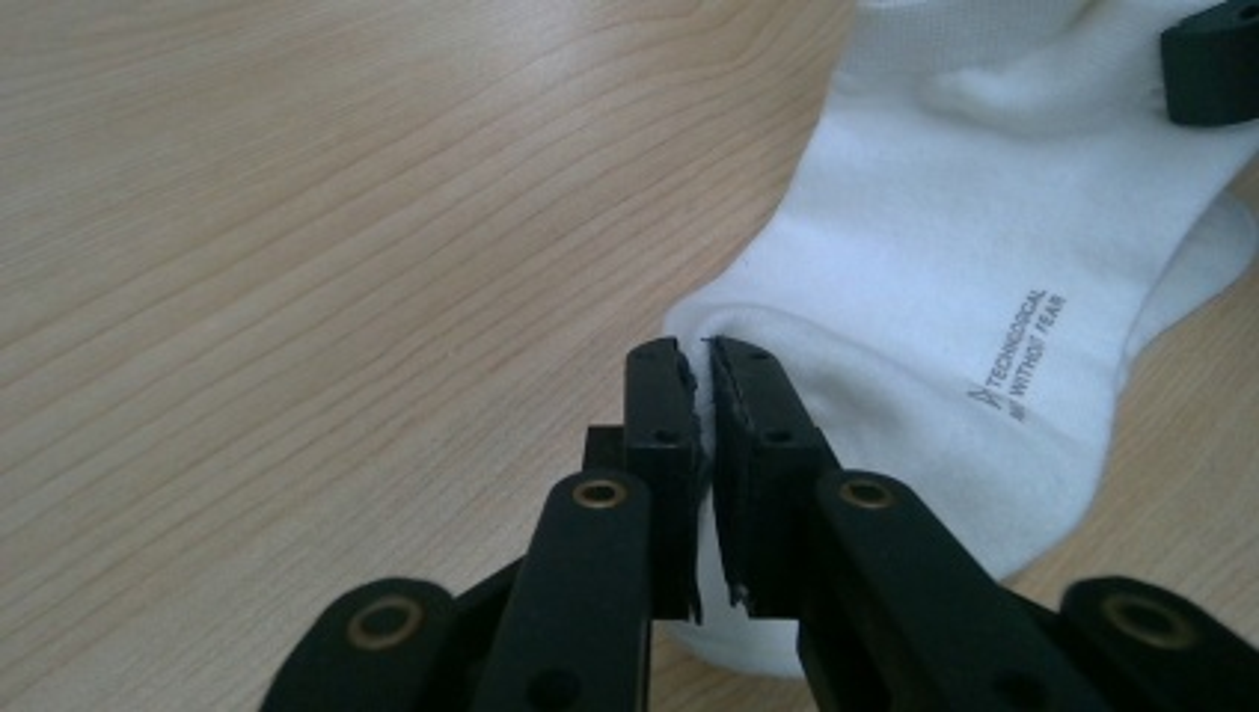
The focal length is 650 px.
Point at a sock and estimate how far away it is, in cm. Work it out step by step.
Pixel: (945, 274)
Endpoints: (820, 122), (1157, 328)
Apparent size = sqrt((1157 - 820)**2 + (328 - 122)**2) = 395 px
Physical size ~ 9.2 cm
Depth = focal length * physical size / apparent size = 650 * 9.2 / 395 = 15.1 cm
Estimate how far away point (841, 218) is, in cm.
16.0
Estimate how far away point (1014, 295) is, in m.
0.14
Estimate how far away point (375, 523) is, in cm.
12.8
